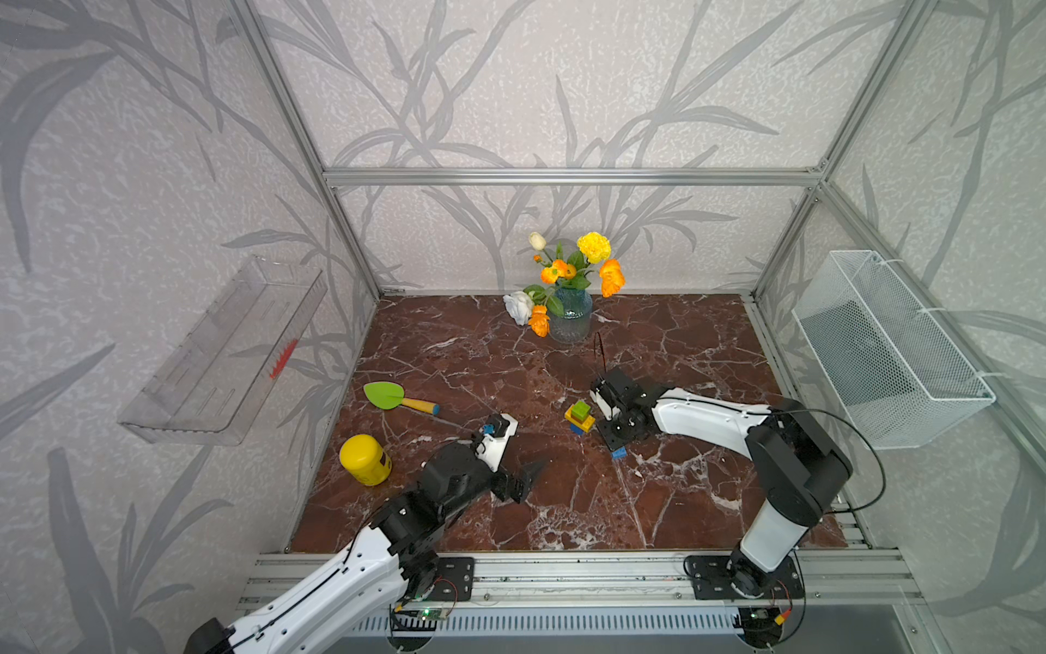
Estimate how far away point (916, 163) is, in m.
0.748
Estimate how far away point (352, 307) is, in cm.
114.9
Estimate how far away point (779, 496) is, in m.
0.489
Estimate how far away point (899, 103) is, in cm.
77.9
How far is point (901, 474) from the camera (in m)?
0.778
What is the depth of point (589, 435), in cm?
93.4
